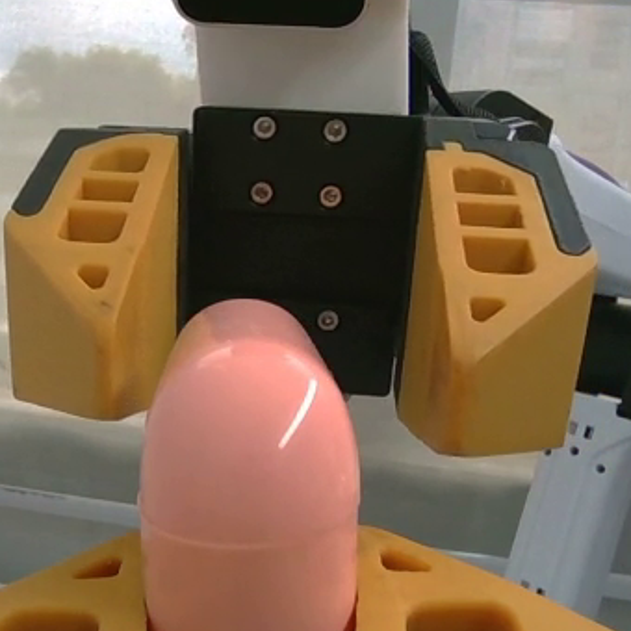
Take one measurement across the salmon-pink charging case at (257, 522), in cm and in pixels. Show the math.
Real size ≈ 2.0 cm
Endpoints: (141, 522), (357, 522)
Size in pixels = 357 - 141 = 216 px
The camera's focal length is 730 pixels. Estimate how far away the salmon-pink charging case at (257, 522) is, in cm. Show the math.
Depth = focal length · real size / size in pixels = 730 · 2.0 / 216 = 6.8 cm
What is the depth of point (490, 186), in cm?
13.6
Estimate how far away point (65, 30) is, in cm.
82.6
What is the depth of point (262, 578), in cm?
6.2
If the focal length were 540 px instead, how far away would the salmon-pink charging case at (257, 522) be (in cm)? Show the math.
Depth = focal length · real size / size in pixels = 540 · 2.0 / 216 = 5.0 cm
